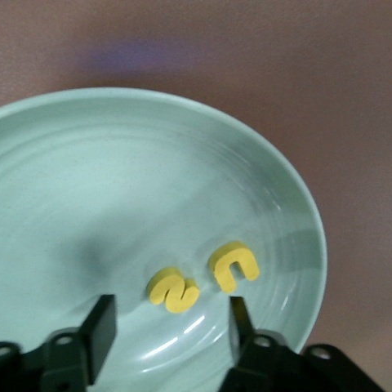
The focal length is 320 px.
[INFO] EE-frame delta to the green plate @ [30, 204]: Left by 60 mm; up by 60 mm; back by 22 mm
